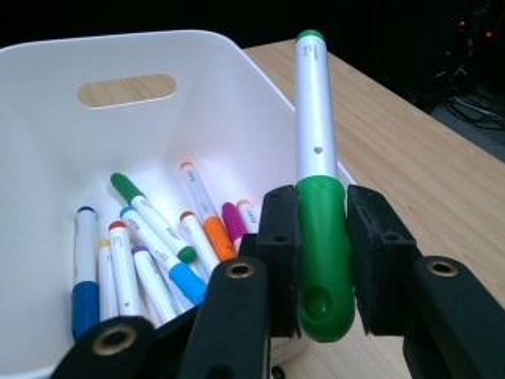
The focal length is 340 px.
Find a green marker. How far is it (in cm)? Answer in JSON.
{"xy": [317, 196], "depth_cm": 10.4}
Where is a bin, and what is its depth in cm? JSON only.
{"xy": [29, 150], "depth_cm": 26.7}
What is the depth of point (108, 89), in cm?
47.9
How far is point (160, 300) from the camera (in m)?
0.26
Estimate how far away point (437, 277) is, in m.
0.07
